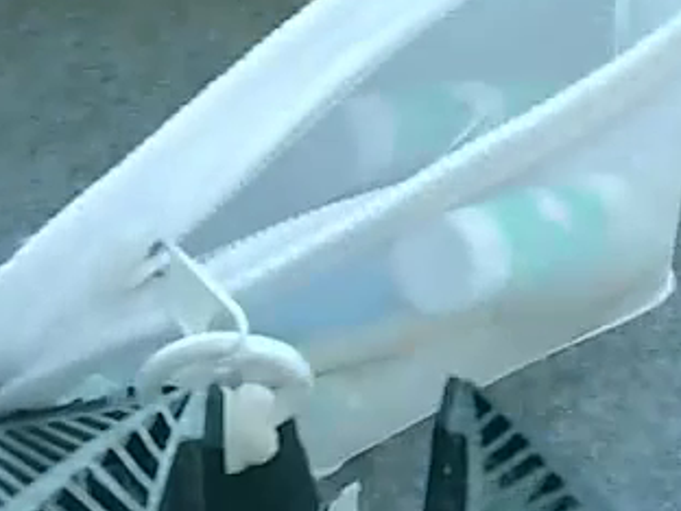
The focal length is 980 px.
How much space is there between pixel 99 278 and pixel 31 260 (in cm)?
1.3

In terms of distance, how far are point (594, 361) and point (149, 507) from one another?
248mm

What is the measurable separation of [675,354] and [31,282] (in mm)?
237

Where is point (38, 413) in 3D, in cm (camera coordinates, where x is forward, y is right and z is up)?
(16.7, -5.1, -2.7)

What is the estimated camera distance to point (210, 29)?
459 millimetres

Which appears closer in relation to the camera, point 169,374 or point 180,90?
point 169,374

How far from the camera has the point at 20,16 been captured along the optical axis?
0.482 m

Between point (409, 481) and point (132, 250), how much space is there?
0.184 meters

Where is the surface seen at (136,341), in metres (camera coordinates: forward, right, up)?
(0.160, -0.033, -0.014)

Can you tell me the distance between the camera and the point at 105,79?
1.460ft

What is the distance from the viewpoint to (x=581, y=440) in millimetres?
316

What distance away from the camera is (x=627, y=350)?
1.096ft

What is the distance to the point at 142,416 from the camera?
0.123 meters

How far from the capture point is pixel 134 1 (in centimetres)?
47.9

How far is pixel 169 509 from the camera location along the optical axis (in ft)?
0.382

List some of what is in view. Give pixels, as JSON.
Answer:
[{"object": "pens", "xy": [494, 245]}]

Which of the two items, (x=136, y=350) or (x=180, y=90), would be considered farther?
(x=180, y=90)
